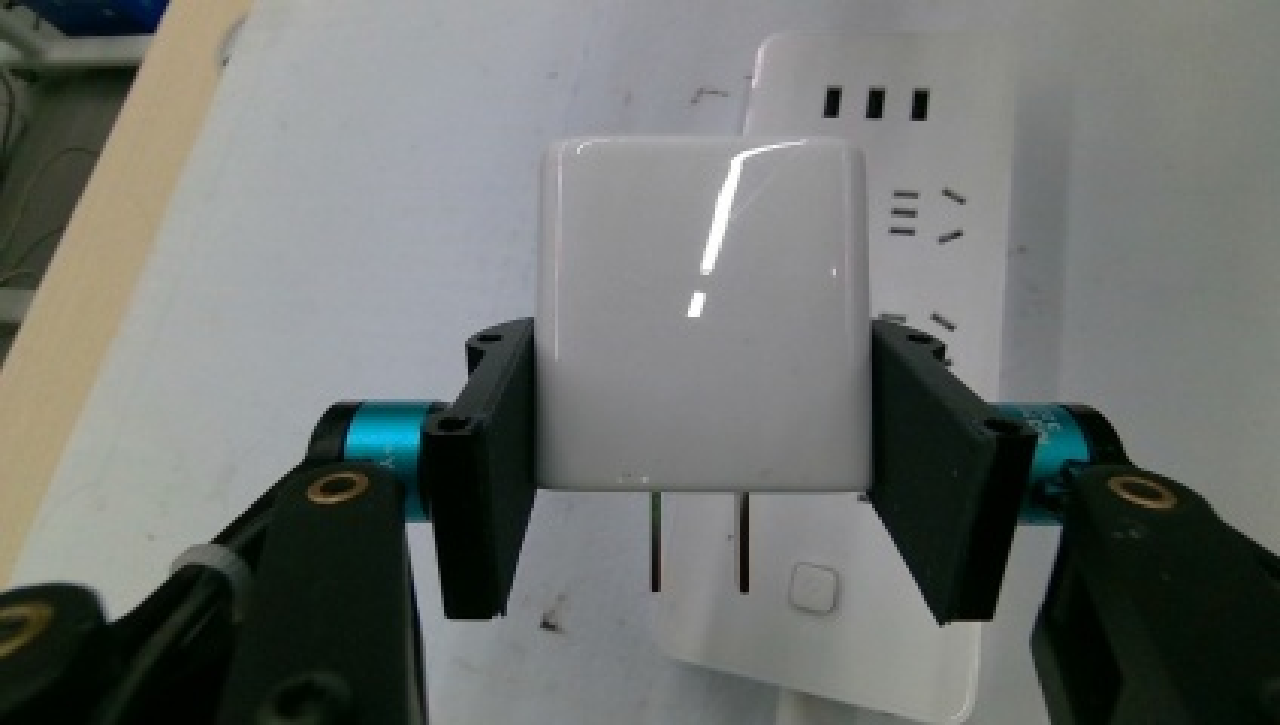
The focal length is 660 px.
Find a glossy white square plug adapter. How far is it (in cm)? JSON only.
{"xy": [704, 306], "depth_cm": 9.3}
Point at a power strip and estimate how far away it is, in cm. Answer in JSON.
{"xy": [828, 632], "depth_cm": 17.7}
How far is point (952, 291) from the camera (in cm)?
19.7
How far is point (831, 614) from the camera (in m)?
0.178
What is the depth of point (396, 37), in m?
0.320
